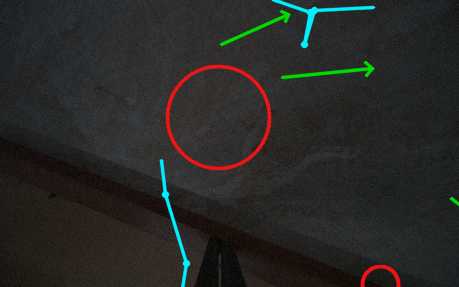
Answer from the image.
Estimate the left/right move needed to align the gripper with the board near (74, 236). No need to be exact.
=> 0.12 meters to the left.
